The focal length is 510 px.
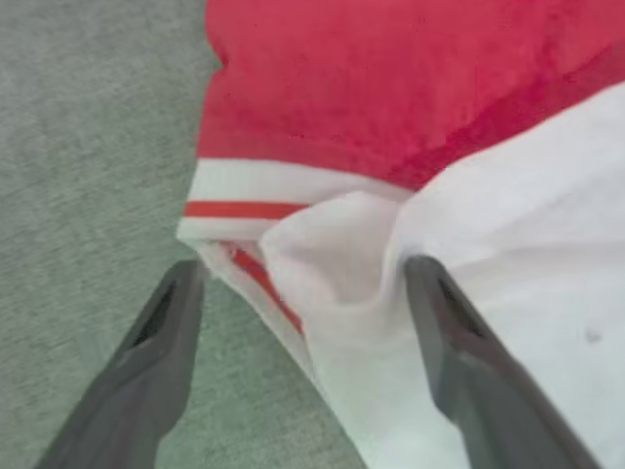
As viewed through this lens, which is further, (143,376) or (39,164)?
(39,164)

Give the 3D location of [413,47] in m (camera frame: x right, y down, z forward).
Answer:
(0.028, -0.052, 0.137)

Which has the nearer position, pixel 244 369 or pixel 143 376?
pixel 143 376

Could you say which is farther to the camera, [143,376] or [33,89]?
[33,89]

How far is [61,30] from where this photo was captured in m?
0.14

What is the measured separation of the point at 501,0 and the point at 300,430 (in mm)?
132

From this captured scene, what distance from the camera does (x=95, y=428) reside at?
6.9 cm

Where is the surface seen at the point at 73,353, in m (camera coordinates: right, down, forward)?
(-0.069, 0.034, 0.148)

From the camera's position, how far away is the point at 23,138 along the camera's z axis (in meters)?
0.15

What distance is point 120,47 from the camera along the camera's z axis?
5.58 inches

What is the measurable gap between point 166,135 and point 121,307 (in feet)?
0.16

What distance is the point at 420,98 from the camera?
138mm

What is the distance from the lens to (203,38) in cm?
13.9

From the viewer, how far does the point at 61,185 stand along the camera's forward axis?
0.477 feet

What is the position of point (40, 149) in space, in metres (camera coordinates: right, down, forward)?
(-0.079, -0.025, 0.146)

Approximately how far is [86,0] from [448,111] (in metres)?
0.11

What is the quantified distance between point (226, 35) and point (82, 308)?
0.09m

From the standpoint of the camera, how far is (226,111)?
136 mm

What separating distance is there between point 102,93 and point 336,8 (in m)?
0.07

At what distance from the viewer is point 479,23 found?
0.452 ft

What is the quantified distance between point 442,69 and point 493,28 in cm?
1.9
